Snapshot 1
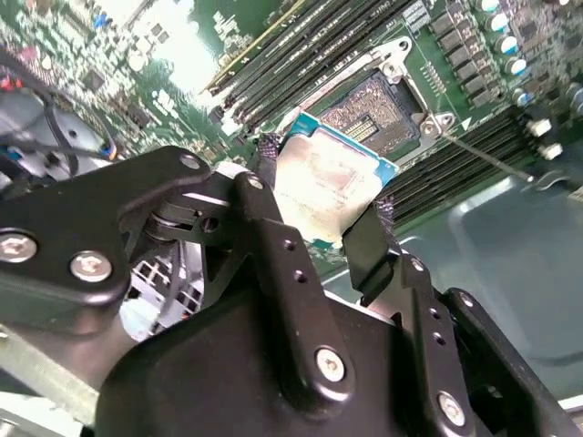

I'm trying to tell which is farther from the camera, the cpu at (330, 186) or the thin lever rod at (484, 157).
the thin lever rod
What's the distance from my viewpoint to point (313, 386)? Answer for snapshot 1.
2.2 inches
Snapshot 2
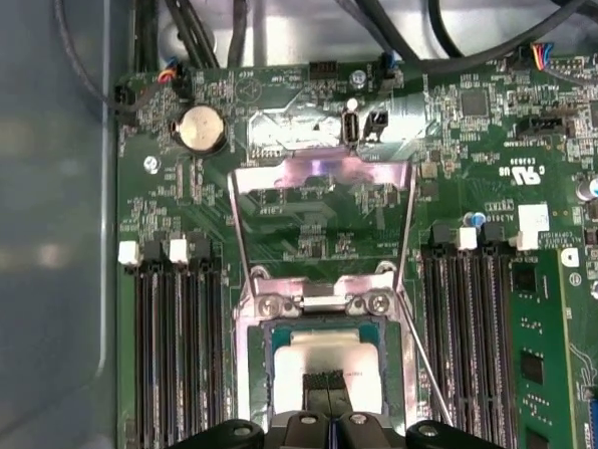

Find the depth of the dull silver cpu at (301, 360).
6.4 inches
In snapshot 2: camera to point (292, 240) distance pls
6.9 inches
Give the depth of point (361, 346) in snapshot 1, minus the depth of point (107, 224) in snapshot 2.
-3.7 inches
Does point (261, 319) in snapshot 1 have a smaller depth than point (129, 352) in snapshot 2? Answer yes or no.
yes
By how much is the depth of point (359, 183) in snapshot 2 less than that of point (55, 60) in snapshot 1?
1.8 inches
